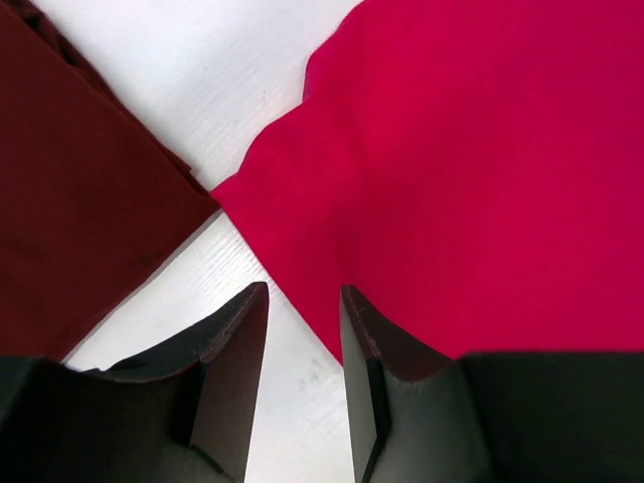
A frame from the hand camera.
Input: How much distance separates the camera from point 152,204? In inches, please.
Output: 9
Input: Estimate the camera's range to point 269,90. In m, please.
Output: 0.25
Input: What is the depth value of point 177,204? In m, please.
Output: 0.24
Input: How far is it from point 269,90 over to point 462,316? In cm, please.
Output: 19
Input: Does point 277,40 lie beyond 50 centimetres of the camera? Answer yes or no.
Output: no
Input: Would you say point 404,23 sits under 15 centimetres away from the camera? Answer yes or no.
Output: no
